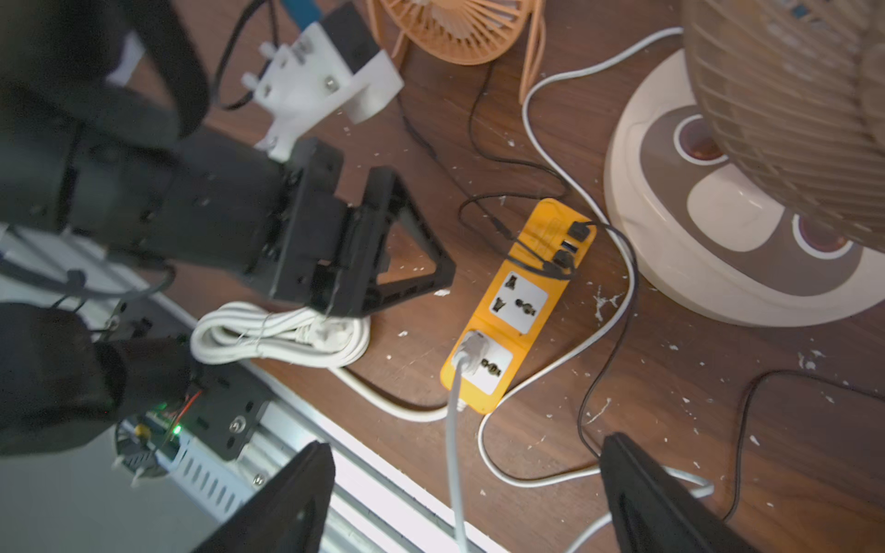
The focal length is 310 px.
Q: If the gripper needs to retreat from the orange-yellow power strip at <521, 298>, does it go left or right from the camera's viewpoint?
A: left
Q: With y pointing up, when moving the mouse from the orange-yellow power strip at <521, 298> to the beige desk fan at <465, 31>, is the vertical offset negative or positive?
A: positive
